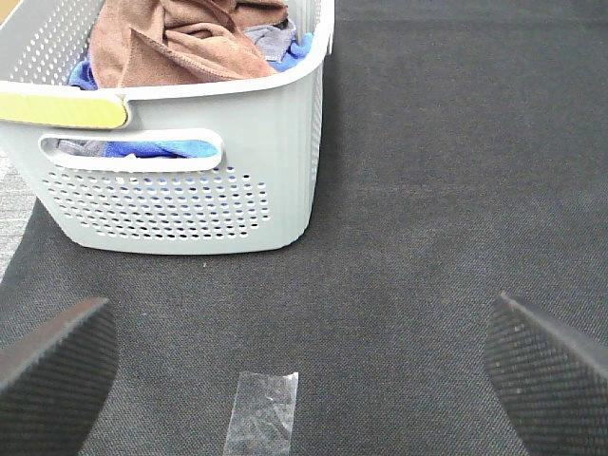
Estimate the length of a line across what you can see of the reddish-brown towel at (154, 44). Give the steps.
True span ≈ 16.7 cm
Endpoints: (90, 44), (254, 44)
Span in pixels = 254 - 90 = 164 px
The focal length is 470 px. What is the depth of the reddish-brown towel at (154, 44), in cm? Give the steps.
Depth = focal length · true span / span in pixels = 470 · 16.7 / 164 = 47.9 cm
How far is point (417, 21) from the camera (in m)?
0.677
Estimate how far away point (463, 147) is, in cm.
50.6
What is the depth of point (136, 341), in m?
0.371
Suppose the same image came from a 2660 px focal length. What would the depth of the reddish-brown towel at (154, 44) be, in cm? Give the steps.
Depth = focal length · true span / span in pixels = 2660 · 16.7 / 164 = 270.9 cm
